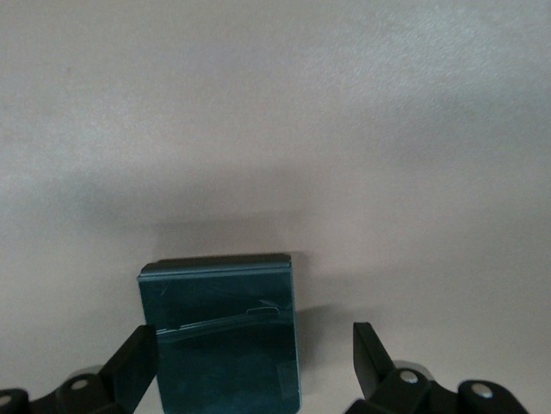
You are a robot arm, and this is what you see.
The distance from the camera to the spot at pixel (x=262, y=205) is 157 mm.
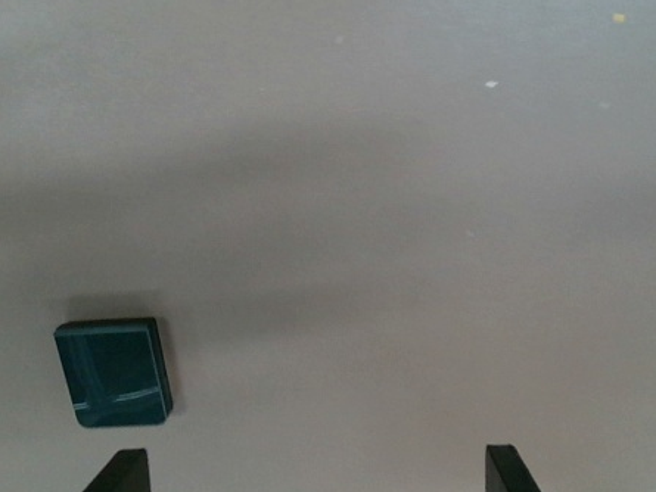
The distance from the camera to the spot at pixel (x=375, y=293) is 398 mm.
